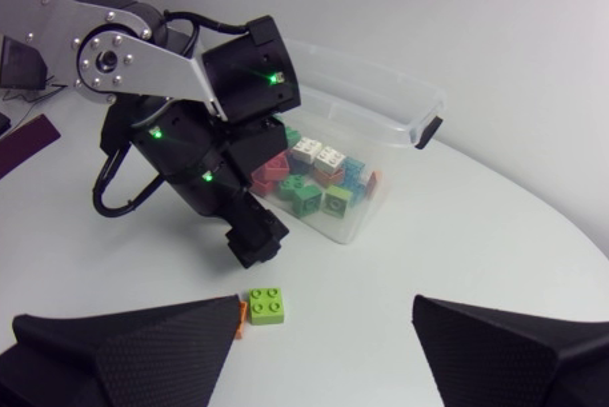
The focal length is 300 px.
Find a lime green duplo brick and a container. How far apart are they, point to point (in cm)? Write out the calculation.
Lime green duplo brick: at (264, 298), depth ≈ 28.3 cm
Container: at (364, 118), depth ≈ 23.5 cm
Difference in the image plane ≈ 18.2 cm
Depth difference = 28.3 - 23.5 = 4.8 cm
Straight-line distance = √(difference in the image plane² + depth difference²) = √(18.2² + 4.8²) = 18.8 cm
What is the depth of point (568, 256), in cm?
44.3
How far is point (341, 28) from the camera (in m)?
0.61
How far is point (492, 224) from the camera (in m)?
0.46
